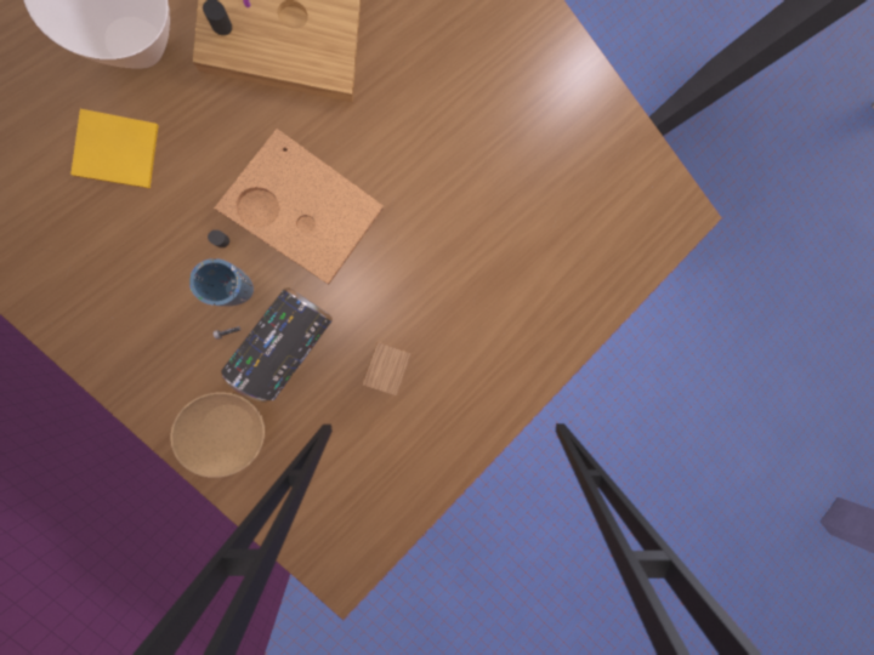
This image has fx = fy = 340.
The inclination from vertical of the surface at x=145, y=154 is 89°.
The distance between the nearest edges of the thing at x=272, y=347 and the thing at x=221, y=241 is 9.3 cm.
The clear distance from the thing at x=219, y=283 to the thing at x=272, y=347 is 2.7 cm.
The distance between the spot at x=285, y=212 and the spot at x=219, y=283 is 11.6 cm.
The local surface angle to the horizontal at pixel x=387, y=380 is 0°.
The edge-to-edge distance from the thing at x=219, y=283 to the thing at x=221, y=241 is 3.3 cm.
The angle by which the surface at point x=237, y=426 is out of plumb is 90°.
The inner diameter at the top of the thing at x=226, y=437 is 9.3 cm.
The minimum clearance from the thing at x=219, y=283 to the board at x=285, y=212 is 4.6 cm.
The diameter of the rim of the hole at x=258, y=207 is 5.0 cm.
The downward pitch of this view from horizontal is 79°.
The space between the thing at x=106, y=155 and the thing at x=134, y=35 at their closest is 4.9 cm.
